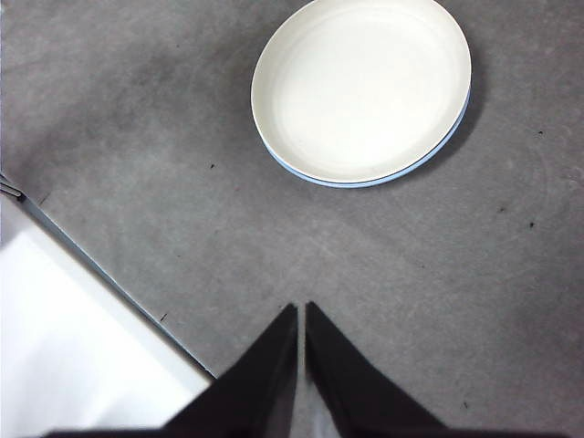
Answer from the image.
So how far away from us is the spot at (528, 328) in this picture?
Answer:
305mm
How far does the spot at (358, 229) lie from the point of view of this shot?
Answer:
365mm
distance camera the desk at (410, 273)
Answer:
340mm
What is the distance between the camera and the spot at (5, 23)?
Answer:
620mm
